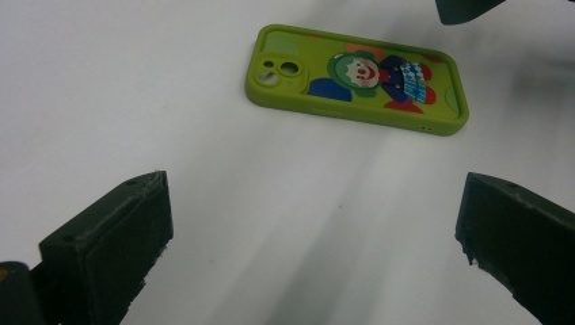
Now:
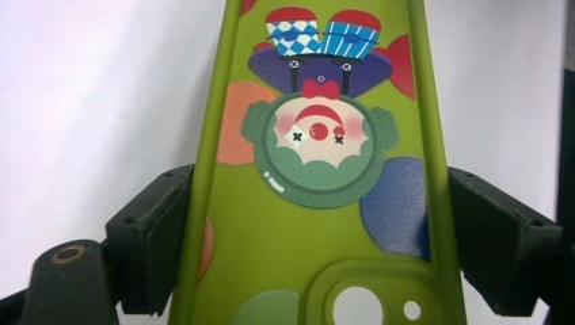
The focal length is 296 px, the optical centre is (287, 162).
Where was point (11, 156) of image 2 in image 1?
[54, 108]
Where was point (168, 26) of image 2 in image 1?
[231, 53]
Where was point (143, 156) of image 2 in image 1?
[168, 141]
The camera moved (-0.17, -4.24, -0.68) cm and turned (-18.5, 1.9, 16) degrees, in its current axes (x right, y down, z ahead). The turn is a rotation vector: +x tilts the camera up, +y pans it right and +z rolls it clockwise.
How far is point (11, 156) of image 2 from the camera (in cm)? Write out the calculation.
Same point in image 1: (54, 108)
Lens distortion: small
With the camera's turn undone = (54, 108) rotated by (18.5, -1.9, -16) degrees = (-3, 77)
Disparity in y = 77 − 156 = -79 px
Pixels from centre = 77 − 162 = -85 px
Depth = (focal length × move down − pixels from centre × move ahead) / disparity = (296 × (-4.24) − (-85) × (-0.68)) / (-79) = (-1255.04 − 57.8) / (-79) = -1312.84 / (-79) = 16.6 cm
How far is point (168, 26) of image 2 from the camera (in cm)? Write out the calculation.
Same point in image 1: (231, 53)
Lens distortion: small
With the camera's turn undone = (231, 53) rotated by (18.5, -1.9, -16) degrees = (161, -48)
Disparity in y = -48 − 26 = -74 px
Pixels from centre = -48 − 162 = -210 px
Depth = (focal length × move down − pixels from centre × move ahead) / disparity = (296 × (-4.24) − (-210) × (-0.68)) / (-74) = (-1255.04 − 142.8) / (-74) = -1397.84 / (-74) = 18.9 cm
